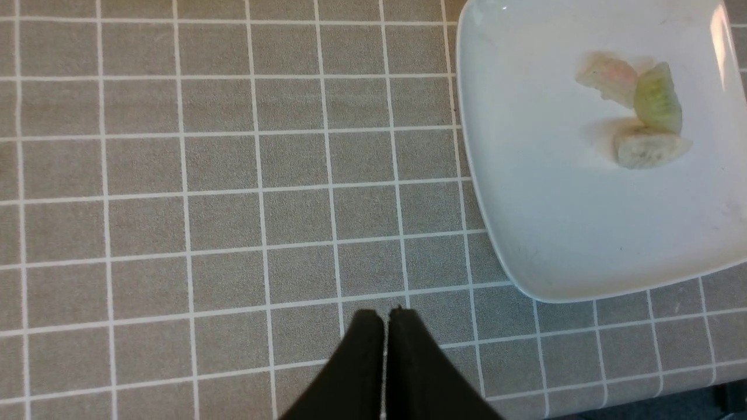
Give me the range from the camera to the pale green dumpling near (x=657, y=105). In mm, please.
401 mm.
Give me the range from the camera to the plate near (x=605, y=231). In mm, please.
401 mm.
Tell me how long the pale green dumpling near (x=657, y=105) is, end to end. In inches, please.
1.9 in.
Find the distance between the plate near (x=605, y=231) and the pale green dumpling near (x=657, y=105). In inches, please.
4.0 in.
